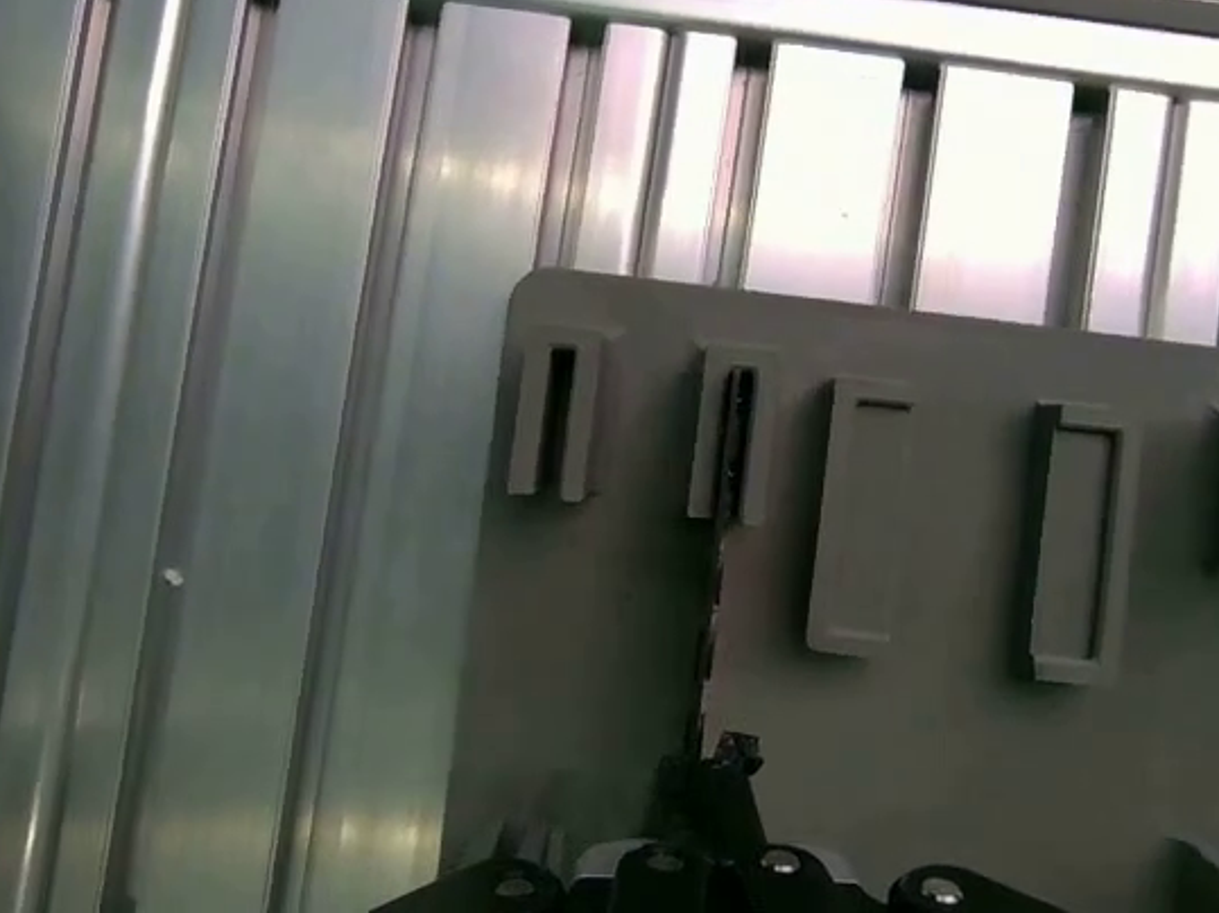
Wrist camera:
In this shot, the vertical image direction of the grey holder plate located at (x=1032, y=647) with respect to the grey holder block located at (x=1086, y=448) is down.
For the grey holder block located at (x=1086, y=448) to be centred across the width of the image, it must move to the left.
In order to be centred horizontally, the grey holder plate located at (x=1032, y=647) would have to be shifted to the left.
